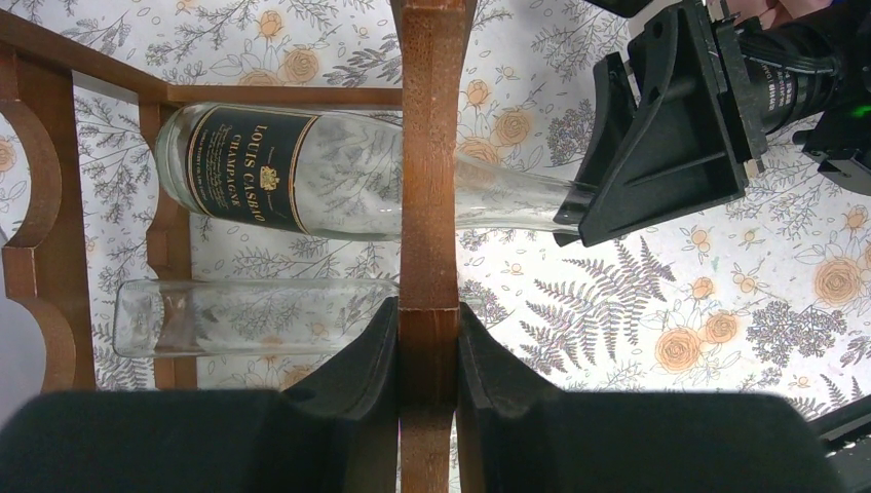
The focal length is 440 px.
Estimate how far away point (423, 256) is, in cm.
11.6
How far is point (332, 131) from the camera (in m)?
0.219
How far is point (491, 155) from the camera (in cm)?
36.1
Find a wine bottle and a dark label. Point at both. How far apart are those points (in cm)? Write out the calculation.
Wine bottle: pixel (282, 168), depth ≈ 21.7 cm
Dark label: pixel (245, 139), depth ≈ 22.3 cm
Offset in the image plane ≈ 2.7 cm
Depth offset = 22.3 - 21.7 = 0.6 cm
Distance = √(offset in the image plane² + depth offset²) = √(2.7² + 0.6²) = 2.8 cm
